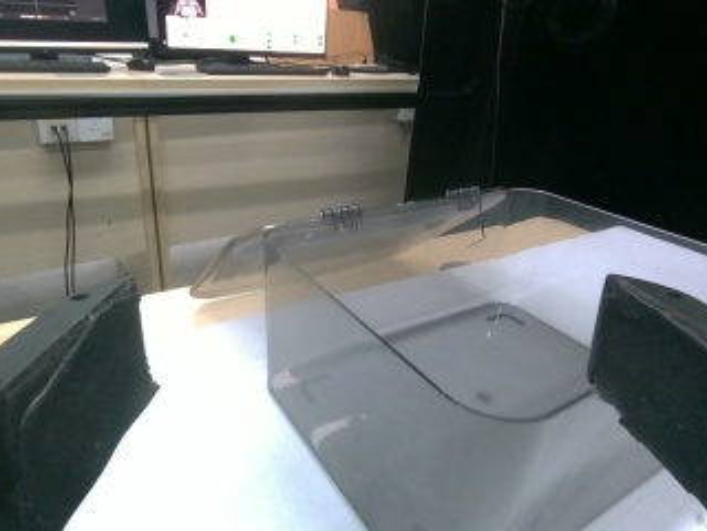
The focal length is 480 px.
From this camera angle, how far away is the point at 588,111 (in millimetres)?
1318

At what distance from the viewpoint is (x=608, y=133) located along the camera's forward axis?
4.225ft

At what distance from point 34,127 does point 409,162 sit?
99.6 centimetres

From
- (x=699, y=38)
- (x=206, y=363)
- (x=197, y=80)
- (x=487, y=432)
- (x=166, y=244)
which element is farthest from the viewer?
(x=166, y=244)

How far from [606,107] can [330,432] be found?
1333 mm

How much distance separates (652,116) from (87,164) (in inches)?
55.47

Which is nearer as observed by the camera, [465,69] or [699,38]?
[699,38]

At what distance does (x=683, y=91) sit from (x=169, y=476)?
132.4cm

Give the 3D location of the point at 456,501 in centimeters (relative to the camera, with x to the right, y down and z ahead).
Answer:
(3.4, 7.9, 16.3)

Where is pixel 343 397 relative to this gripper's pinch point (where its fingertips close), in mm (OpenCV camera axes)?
(-6, 48, 91)

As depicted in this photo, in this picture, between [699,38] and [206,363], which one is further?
[699,38]

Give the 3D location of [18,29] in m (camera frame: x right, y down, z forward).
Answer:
(-0.945, -0.665, 1.279)

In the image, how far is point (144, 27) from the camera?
56.60 inches

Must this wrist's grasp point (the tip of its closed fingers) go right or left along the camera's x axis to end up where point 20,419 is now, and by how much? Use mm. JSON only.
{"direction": "left", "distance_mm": 42}

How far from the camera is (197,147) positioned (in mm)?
1376

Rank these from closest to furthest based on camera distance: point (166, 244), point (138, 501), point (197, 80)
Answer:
point (138, 501) → point (197, 80) → point (166, 244)

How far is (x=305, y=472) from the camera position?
236 millimetres

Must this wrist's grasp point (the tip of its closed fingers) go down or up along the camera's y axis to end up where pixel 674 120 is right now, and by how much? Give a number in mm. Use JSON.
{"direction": "up", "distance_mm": 342}

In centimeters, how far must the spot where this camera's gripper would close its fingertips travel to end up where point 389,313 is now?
24.5

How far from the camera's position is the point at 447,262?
0.363 metres

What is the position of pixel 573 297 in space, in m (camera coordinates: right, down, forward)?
(0.160, 0.024, 0.363)

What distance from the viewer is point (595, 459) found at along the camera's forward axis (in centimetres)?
19.0

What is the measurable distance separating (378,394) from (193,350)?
174 millimetres

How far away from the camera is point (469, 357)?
1.100 feet

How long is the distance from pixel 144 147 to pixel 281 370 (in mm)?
1211

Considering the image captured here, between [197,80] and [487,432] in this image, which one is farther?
[197,80]

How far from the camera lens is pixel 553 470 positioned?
0.568 ft
